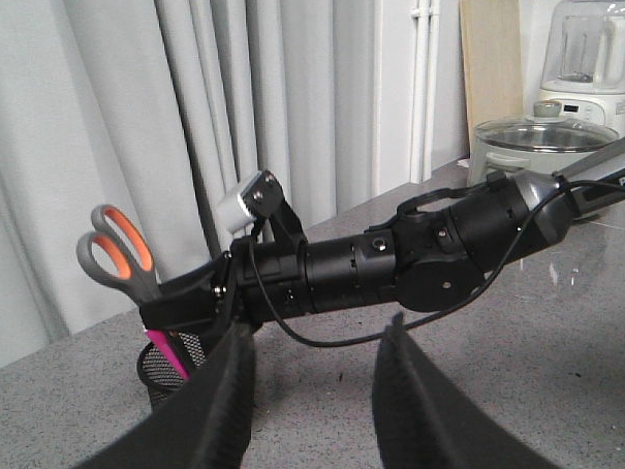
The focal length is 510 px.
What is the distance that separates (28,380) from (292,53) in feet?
1.925

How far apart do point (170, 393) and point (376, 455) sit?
414 mm

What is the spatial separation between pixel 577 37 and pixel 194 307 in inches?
45.26

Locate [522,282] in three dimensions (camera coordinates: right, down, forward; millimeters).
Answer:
(288, 66, 704)

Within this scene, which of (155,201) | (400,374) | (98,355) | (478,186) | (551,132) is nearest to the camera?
(400,374)

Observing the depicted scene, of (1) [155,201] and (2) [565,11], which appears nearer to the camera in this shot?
(1) [155,201]

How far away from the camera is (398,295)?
1.215ft

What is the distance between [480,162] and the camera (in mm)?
903

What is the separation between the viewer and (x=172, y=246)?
0.753 m

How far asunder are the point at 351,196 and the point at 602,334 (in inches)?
20.53

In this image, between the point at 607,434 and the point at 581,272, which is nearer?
the point at 607,434

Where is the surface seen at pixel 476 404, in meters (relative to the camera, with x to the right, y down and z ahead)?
(0.026, 0.027, 0.082)

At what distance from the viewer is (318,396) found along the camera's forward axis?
1.710 feet

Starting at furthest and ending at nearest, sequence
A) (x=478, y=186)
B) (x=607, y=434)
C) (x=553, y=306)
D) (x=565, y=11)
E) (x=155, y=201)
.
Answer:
(x=565, y=11) > (x=155, y=201) > (x=553, y=306) > (x=607, y=434) > (x=478, y=186)

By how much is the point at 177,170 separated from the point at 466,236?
18.91 inches

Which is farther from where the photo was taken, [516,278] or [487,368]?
[516,278]

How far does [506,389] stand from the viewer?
0.520 m

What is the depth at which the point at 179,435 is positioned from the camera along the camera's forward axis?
0.072m

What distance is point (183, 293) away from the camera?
0.398m

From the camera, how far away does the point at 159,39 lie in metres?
0.640

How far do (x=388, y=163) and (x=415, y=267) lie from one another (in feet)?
2.371

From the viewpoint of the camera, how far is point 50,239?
1.937 ft

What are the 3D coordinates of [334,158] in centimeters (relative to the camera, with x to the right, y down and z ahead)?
(3.9, -13.8, 92.0)
